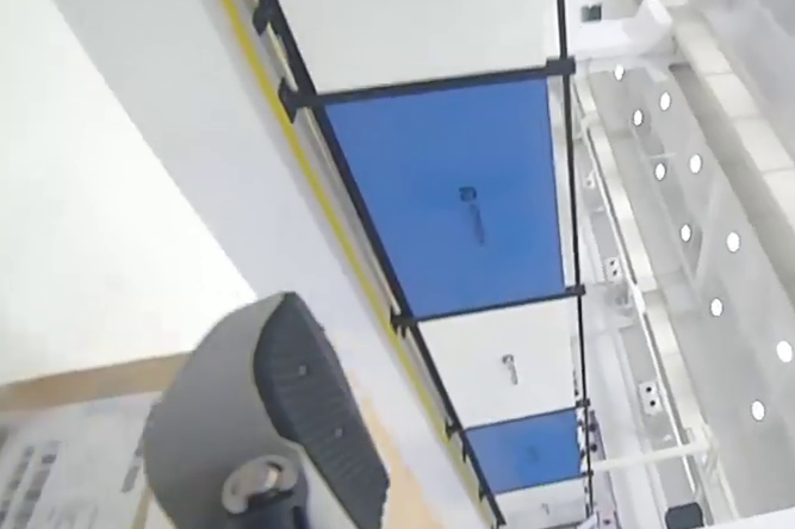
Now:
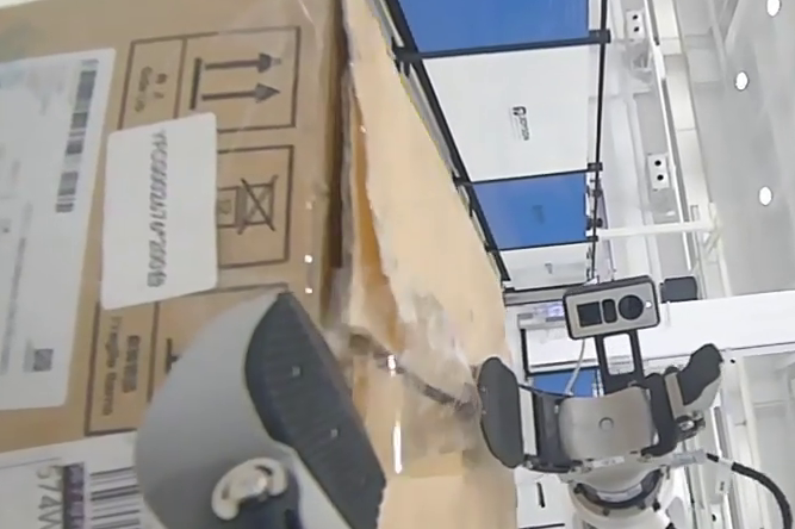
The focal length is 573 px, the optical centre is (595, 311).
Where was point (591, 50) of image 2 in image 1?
[568, 302]
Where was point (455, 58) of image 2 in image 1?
[447, 320]
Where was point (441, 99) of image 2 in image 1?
[435, 356]
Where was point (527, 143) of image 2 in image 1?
[516, 387]
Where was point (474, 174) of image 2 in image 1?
[467, 421]
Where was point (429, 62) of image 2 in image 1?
[424, 325]
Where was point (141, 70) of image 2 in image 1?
hidden
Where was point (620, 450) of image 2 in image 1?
out of view
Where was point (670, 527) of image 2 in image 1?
out of view
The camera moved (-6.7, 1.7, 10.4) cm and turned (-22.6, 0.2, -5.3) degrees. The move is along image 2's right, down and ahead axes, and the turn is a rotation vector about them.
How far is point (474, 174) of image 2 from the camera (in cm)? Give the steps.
Same point in image 1: (467, 421)
Lens distortion: small
With the camera's turn undone = (467, 421) rotated by (22.6, -0.2, 5.3) degrees = (465, 180)
Shift in x = 465 - 474 = -9 px, too small to triangulate
Depth by eye: about 407.0 cm
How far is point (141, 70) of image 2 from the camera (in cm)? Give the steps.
Same point in image 1: hidden, so can't triangulate
Depth by eye: about 15.1 cm
